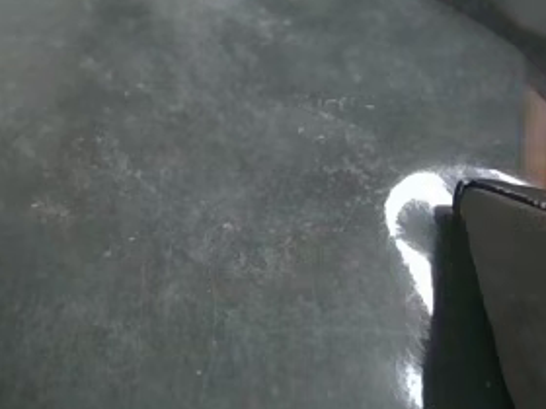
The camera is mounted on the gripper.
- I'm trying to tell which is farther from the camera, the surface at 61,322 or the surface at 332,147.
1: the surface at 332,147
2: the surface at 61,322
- 1
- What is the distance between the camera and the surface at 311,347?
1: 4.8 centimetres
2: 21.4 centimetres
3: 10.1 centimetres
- 3
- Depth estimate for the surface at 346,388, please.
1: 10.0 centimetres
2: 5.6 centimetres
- 1
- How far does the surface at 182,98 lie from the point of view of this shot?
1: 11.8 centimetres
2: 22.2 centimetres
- 1
